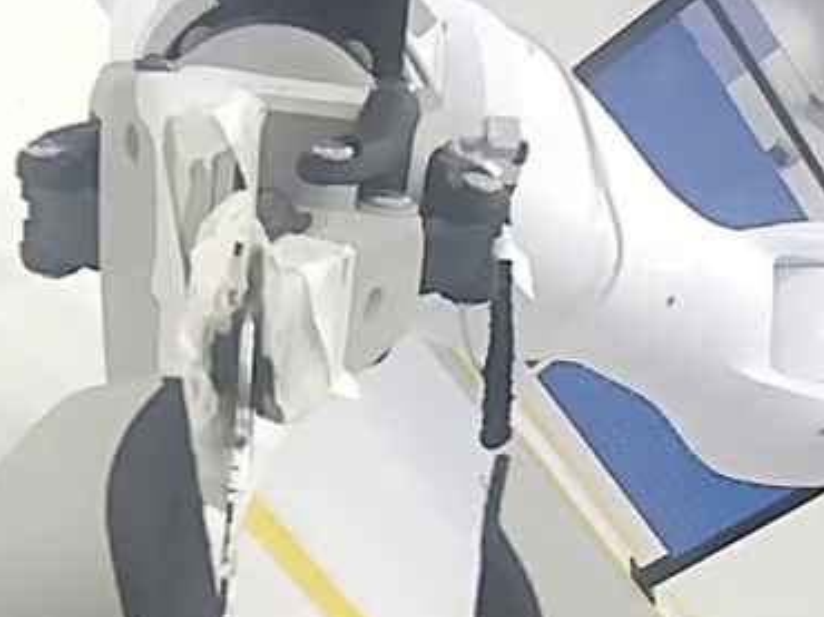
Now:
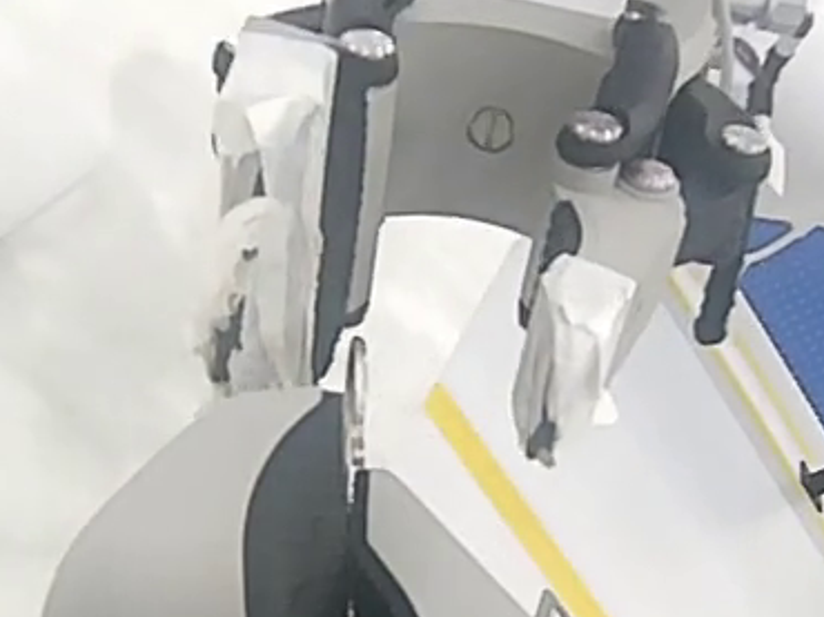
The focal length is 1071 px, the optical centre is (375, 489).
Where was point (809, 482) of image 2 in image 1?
[640, 576]
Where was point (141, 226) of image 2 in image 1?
out of view
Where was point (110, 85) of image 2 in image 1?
out of view
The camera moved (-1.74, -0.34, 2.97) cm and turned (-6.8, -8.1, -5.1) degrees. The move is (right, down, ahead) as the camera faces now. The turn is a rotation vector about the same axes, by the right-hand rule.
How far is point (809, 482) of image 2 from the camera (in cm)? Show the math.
In image 1: (640, 576)
Lens distortion: small
Corrected for the turn = (640, 576) rotated by (6.8, 8.1, 5.1) degrees = (803, 481)
Parallax in x = 803 - 809 = -6 px, too small to triangulate
Depth by eye ~ 350.9 cm
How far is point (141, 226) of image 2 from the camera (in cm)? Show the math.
In image 1: out of view, so can't triangulate
Depth by eye ~ 36.2 cm
